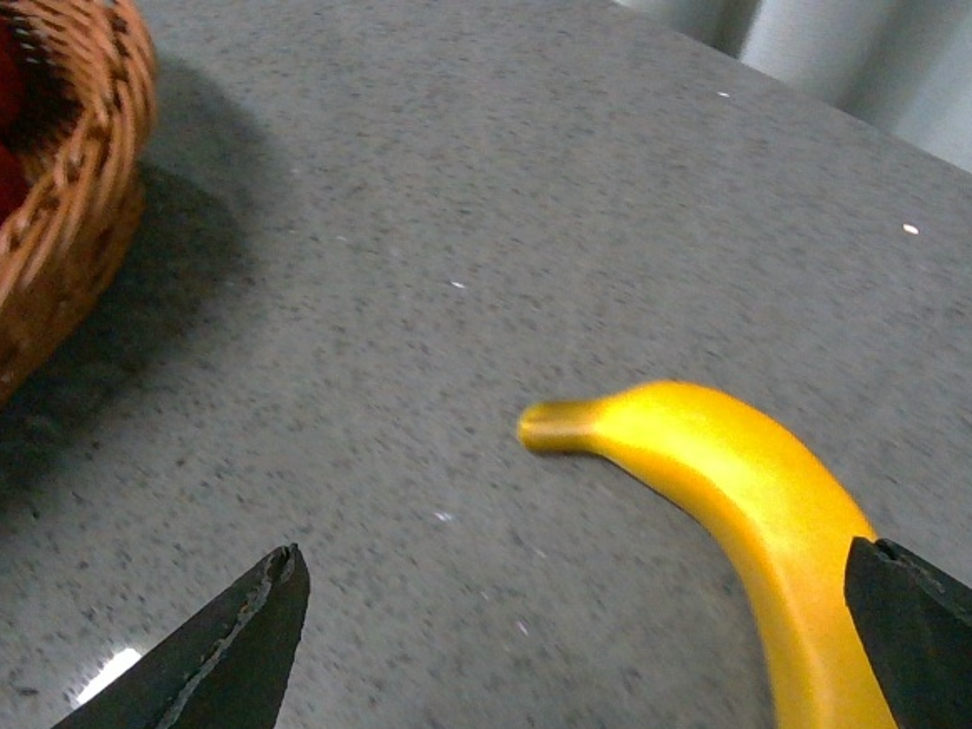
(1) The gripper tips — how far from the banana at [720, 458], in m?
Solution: ~0.113 m.
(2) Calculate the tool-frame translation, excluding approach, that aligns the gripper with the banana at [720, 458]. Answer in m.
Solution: 0.056 m right and 0.042 m down.
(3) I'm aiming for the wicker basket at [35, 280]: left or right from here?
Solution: Left.
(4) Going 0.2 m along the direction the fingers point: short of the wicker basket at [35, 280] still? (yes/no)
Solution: No.
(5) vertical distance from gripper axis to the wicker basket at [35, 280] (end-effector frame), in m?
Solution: 0.007 m up.
